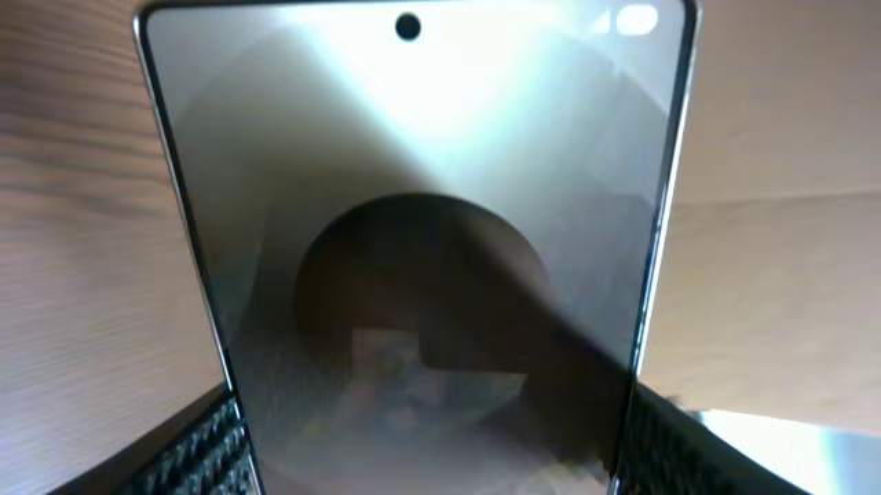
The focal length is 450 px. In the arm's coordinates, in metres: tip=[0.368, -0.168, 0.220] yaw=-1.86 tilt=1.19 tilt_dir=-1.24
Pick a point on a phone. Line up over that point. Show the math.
Phone: at (423, 145)
Where the gripper would land: (439, 406)
Error right in the image ≈ -0.028 m
Error up in the image ≈ 0.046 m
Image right, in the arm's axes = (cos(yaw), sin(yaw)) = (cos(-1.86), sin(-1.86)) = (-0.285, -0.958)
Image up, in the arm's axes = (-sin(yaw), cos(yaw)) = (0.958, -0.285)
Move = error right * image right + error up * image up = -0.028 * (-0.285, -0.958) + 0.046 * (0.958, -0.285) = (0.052, 0.014) m
Target = tip + move = (0.368, -0.168) + (0.052, 0.014) = (0.420, -0.154) m
Distance to move = sqrt(0.052^2 + 0.014^2) = 0.054 m
Lined up already (within 0.02 m)? 0.054 >= 0.02, so no
